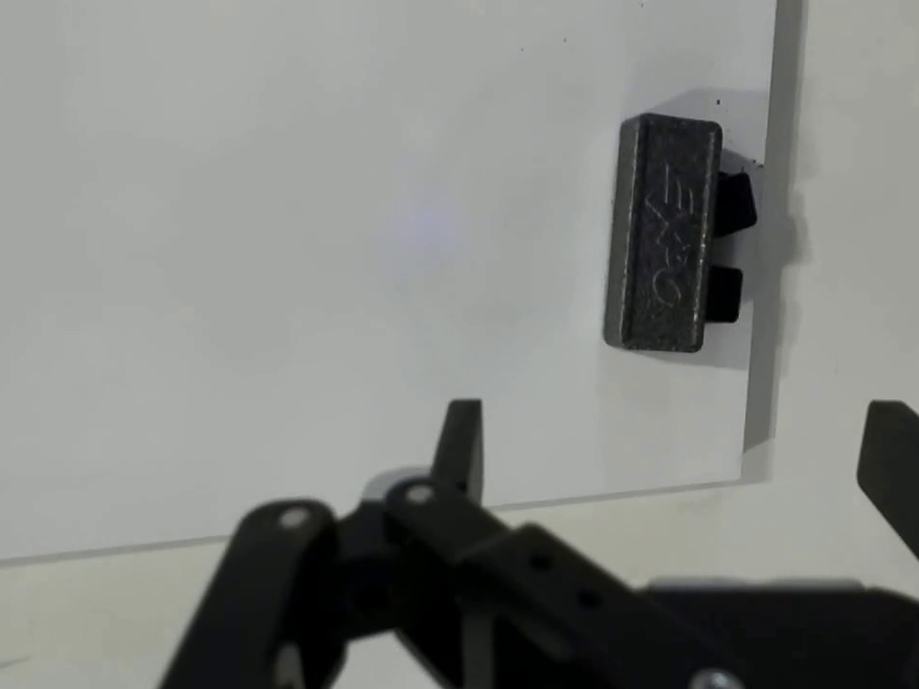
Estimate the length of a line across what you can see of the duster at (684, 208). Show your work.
True size ≈ 12.6 cm
Edges: (671, 352), (693, 118)
Size in pixels = sqrt((693 - 671)^2 + (352 - 118)^2) = 235 px
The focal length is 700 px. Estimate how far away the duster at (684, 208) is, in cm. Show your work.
Depth = focal length * true size / size in pixels = 700 * 12.6 / 235 = 37.5 cm
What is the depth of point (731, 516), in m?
0.50
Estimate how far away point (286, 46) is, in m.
0.32
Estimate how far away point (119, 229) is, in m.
0.30
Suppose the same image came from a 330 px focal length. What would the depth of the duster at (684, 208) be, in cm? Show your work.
Depth = focal length * true size / size in pixels = 330 * 12.6 / 235 = 17.7 cm
